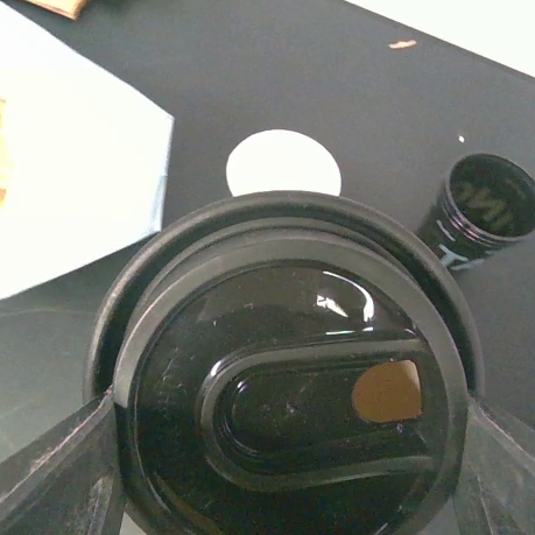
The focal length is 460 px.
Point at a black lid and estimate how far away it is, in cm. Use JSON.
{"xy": [260, 312], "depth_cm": 9.2}
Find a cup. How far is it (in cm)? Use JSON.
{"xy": [487, 208], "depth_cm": 43.9}
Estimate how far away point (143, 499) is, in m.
0.091
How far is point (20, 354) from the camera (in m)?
0.387
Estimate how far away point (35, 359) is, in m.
0.387
